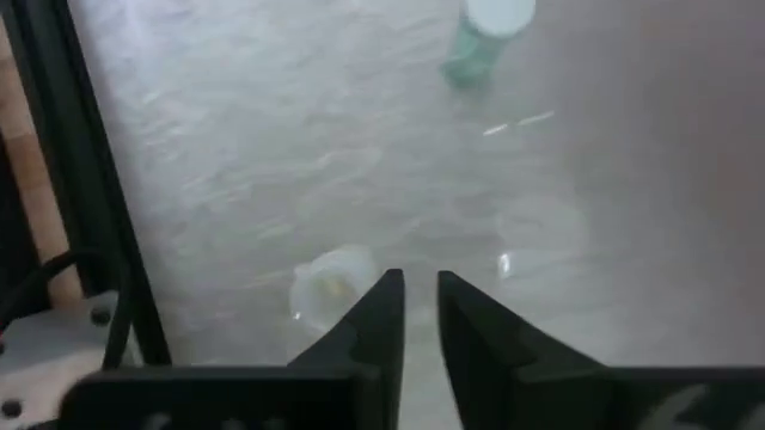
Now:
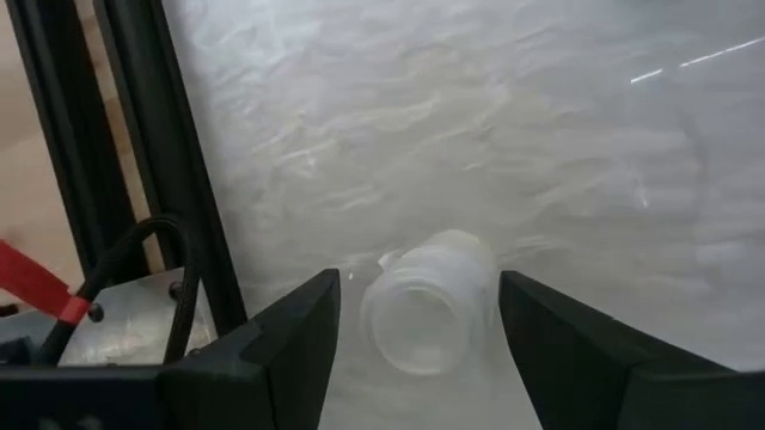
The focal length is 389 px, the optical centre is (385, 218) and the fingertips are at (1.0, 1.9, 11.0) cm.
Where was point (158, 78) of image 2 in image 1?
[80, 124]
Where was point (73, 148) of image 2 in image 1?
out of view
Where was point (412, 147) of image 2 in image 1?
[314, 189]
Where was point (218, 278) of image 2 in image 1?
[140, 302]
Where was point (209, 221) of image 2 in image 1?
[130, 252]
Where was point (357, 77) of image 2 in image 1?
[269, 136]
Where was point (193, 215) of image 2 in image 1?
[116, 247]
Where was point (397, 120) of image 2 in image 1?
[302, 169]
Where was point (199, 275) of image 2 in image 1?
[126, 298]
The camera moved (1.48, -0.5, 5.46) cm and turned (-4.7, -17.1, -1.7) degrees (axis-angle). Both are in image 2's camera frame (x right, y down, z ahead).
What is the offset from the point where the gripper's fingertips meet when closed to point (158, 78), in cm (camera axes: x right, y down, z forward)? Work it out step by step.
In image 1: (80, 124)
Lens distortion: small
Without the rotation = (80, 124) rotated by (4.7, 17.1, 1.7) degrees = (234, 101)
Disparity in x = 234 - 158 = 76 px
Pixels from centre = 234 - 385 = -151 px
Depth = (focal length · move right - pixels from centre · move ahead) / disparity = (389 · 1.48 - (-151) · 5.46) / 76 = (575.72 - (-824.46)) / 76 = 1400.18 / 76 = 18.4 cm
Right of the camera ≈ -10.9 cm
Down from the camera ≈ -6.7 cm
From the fingertips = (right, down, depth) - fingertips = (-10.9, -6.7, 18.4) - (1.0, 1.9, 11.0) = (-11.9, -8.6, 7.4) cm
Would the fingertips close on that exact spot? no
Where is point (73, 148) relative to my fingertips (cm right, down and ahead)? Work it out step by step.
In image 1: out of view, so can't triangulate
Estimated depth ≈ 20.4 cm
Right of the camera ≈ -16.7 cm
Down from the camera ≈ -3.7 cm
From the fingertips = (right, down, depth) - fingertips = (-16.7, -3.7, 20.4) - (1.0, 1.9, 11.0) = (-17.7, -5.6, 9.4) cm
Would the fingertips close on that exact spot? no
